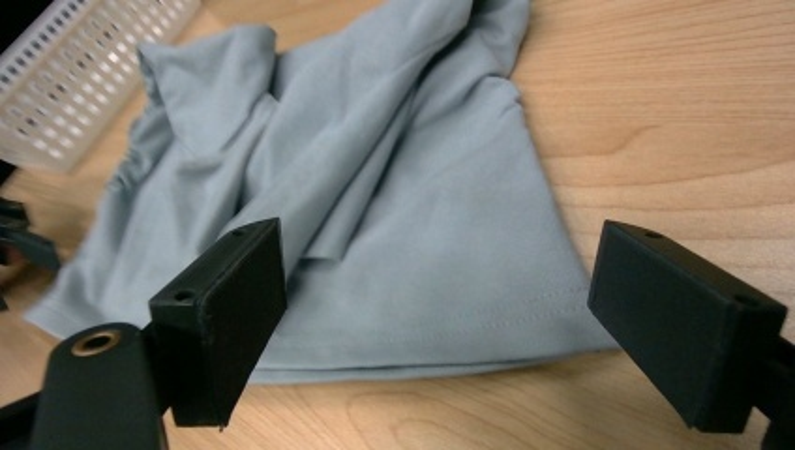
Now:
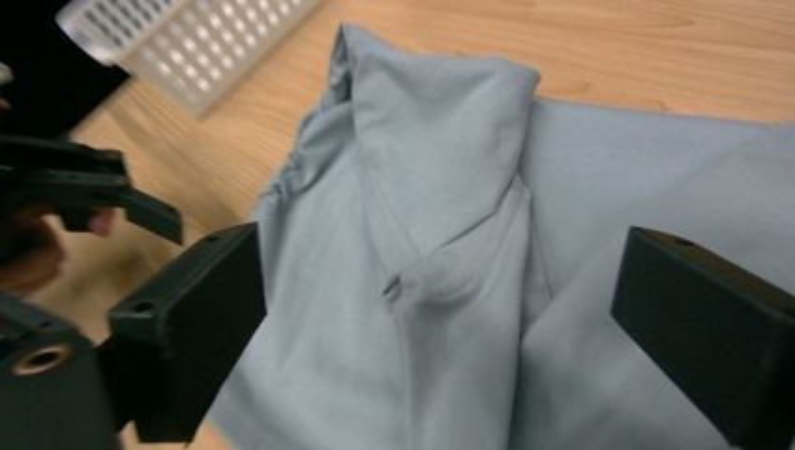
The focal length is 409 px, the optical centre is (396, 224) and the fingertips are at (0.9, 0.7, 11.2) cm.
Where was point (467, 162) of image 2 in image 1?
[229, 97]
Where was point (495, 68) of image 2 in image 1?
[235, 30]
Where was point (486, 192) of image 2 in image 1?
[240, 109]
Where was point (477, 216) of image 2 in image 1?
[237, 126]
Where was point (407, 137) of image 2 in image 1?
[200, 104]
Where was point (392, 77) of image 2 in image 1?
[180, 66]
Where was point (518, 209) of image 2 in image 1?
[265, 111]
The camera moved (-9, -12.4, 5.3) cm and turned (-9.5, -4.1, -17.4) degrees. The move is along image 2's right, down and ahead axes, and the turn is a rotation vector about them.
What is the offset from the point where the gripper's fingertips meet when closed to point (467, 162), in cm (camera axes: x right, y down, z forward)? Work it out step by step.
Same point in image 1: (229, 97)
Lens distortion: small
Corrected for the turn = (229, 97) rotated by (9.5, 4.1, 17.4) degrees = (308, -21)
Disparity in y = -21 - 162 = -183 px
Pixels from centre = -21 - 224 = -245 px
Depth = (focal length * move down - pixels from centre * move ahead) / disparity = (409 * (-12.4) - (-245) * 5.3) / (-183) = (-5071.6 - (-1298.5)) / (-183) = -3773.1 / (-183) = 20.6 cm
Right of the camera = (x - centre x) * depth / focal length = (467 - 396) * 20.6 / 409 = 3.6 cm
Down from the camera = (y - centre y) * depth / focal length = (162 - 224) * 20.6 / 409 = -3.1 cm
Offset = (right, down, depth) - fingertips = (3.6, -3.1, 20.6) - (0.9, 0.7, 11.2) = (2.7, -3.8, 9.4) cm
Between the fingers? no
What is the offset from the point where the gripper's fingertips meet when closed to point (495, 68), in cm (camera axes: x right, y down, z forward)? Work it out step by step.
Same point in image 1: (235, 30)
Lens distortion: small
Corrected for the turn = (235, 30) rotated by (9.5, 4.1, 17.4) degrees = (333, -95)
Disparity in y = -95 - 68 = -163 px
Pixels from centre = -95 - 224 = -319 px
Depth = (focal length * move down - pixels from centre * move ahead) / disparity = (409 * (-12.4) - (-319) * 5.3) / (-163) = (-5071.6 - (-1690.7)) / (-163) = -3380.9 / (-163) = 20.7 cm
Right of the camera = (x - centre x) * depth / focal length = (495 - 396) * 20.7 / 409 = 5.0 cm
Down from the camera = (y - centre y) * depth / focal length = (68 - 224) * 20.7 / 409 = -7.9 cm
Offset = (right, down, depth) - fingertips = (5.0, -7.9, 20.7) - (0.9, 0.7, 11.2) = (4.1, -8.6, 9.5) cm
Between the fingers? no
